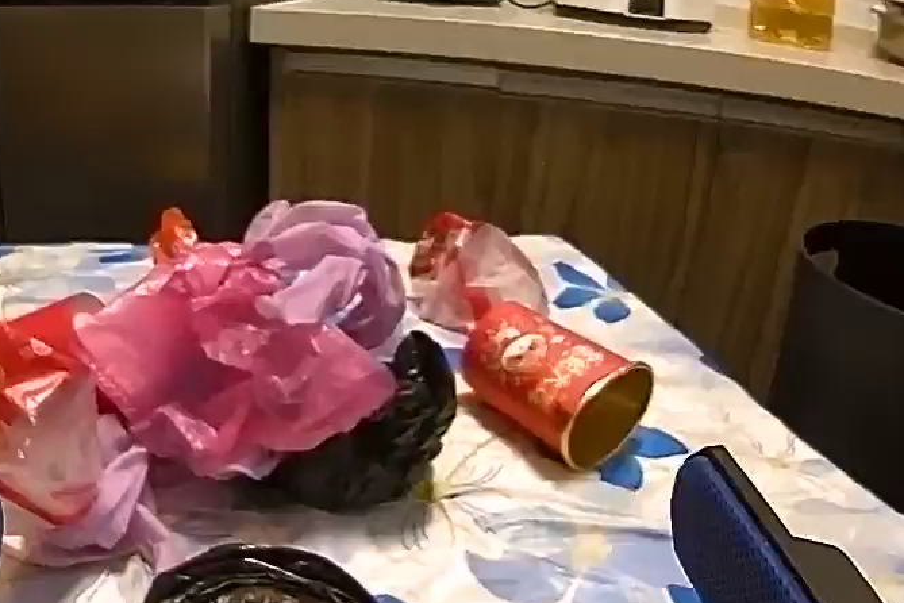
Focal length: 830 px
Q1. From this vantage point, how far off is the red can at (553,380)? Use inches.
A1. approximately 14.6 in

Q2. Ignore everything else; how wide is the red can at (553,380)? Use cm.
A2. approximately 5.2 cm

